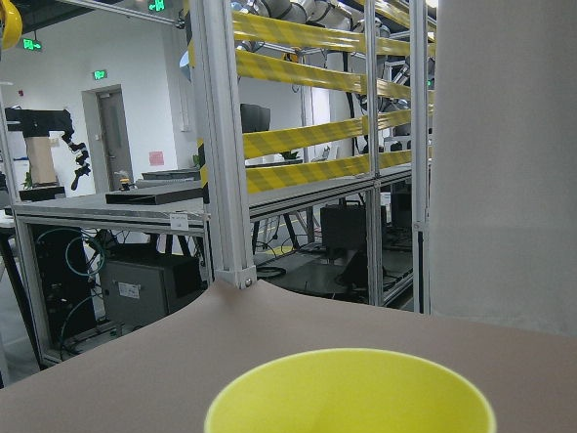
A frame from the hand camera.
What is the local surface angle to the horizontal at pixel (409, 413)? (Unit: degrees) Roughly 82°.
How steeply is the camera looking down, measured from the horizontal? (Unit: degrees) Roughly 8°.
